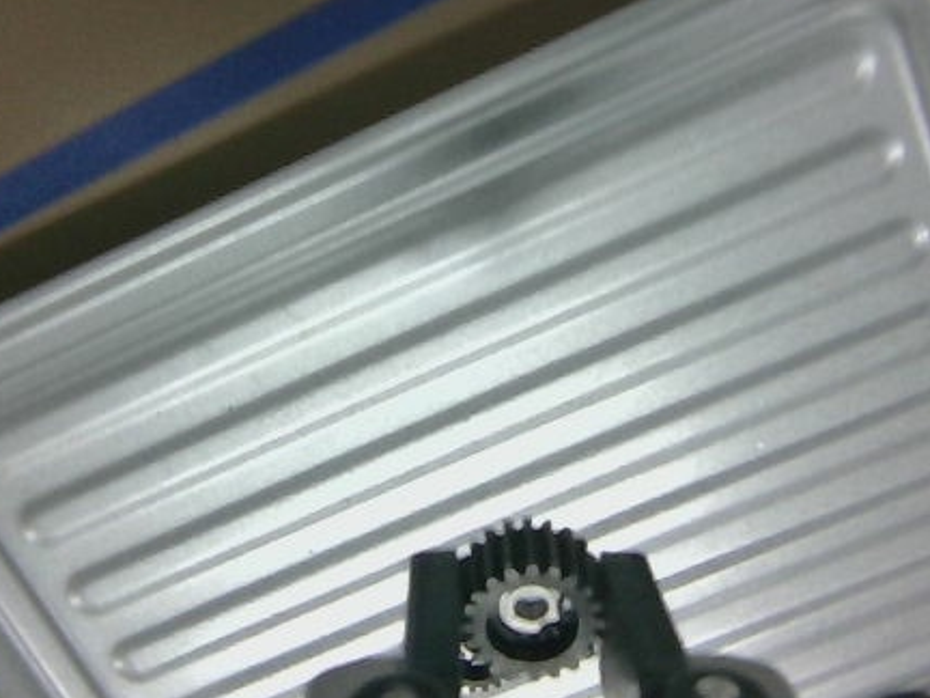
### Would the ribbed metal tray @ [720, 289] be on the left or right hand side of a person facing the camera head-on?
left

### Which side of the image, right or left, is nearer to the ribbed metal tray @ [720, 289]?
right

